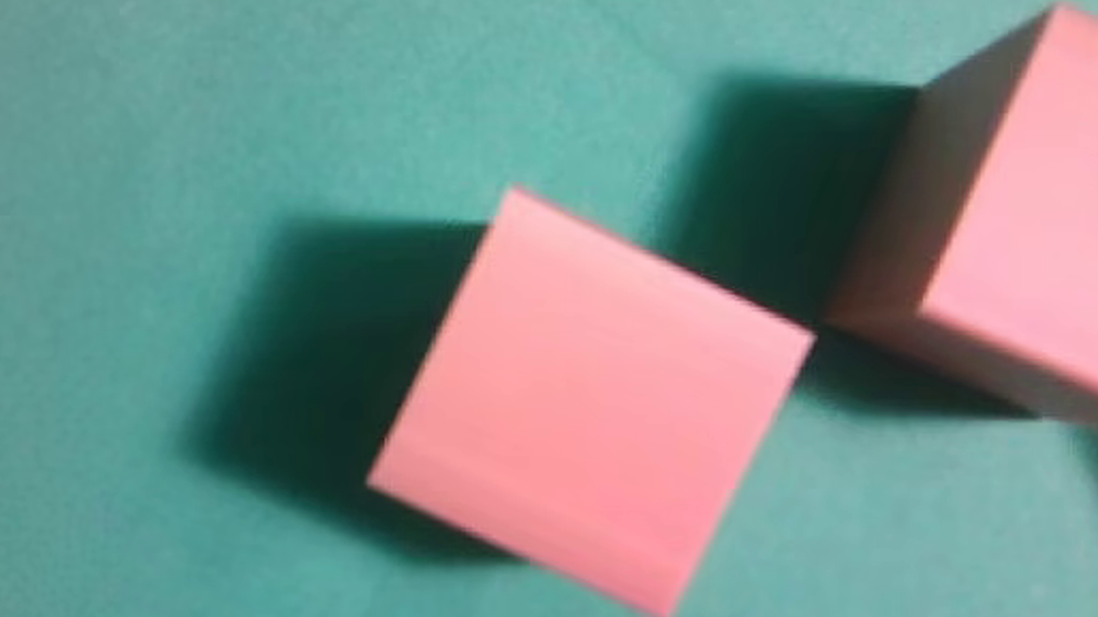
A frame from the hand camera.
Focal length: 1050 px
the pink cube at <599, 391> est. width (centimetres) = 3
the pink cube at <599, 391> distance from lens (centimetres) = 9
